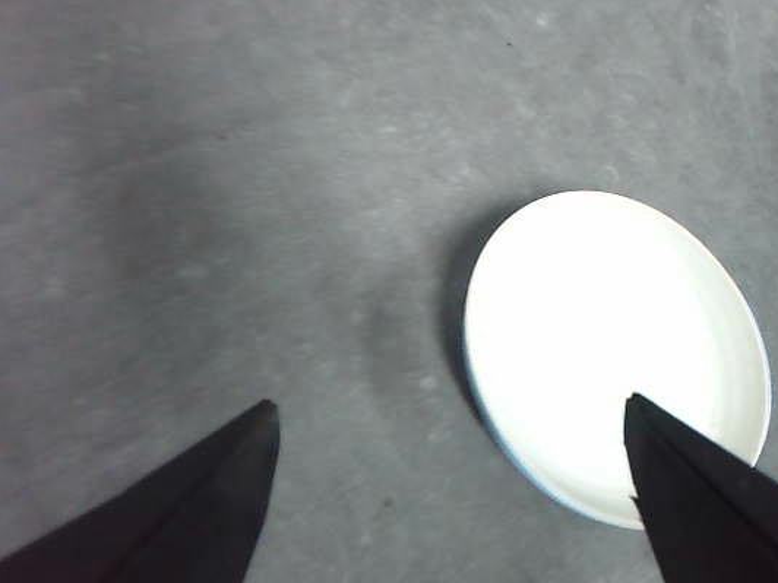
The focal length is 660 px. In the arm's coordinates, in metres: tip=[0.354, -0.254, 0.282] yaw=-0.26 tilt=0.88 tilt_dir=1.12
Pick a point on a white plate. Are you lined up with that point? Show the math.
White plate: pixel (610, 345)
Spot straight below the gripper: (348, 548)
Error right in the image ≈ 0.157 m
Error up in the image ≈ 0.119 m
Image right, in the arm's axes = (cos(yaw), sin(yaw)) = (cos(-0.26), sin(-0.26)) = (0.966, -0.257)
Image up, in the arm's axes = (-sin(yaw), cos(yaw)) = (0.257, 0.966)
Move = error right × image right + error up × image up = 0.157 × (0.966, -0.257) + 0.119 × (0.257, 0.966) = (0.182, 0.075) m
Target = tip + move = (0.354, -0.254) + (0.182, 0.075) = (0.536, -0.179) m
Length of the move = √(0.182² + 0.075²) = 0.197 m
Lined up (within 0.02 m)? 0.197 ≥ 0.02, so no
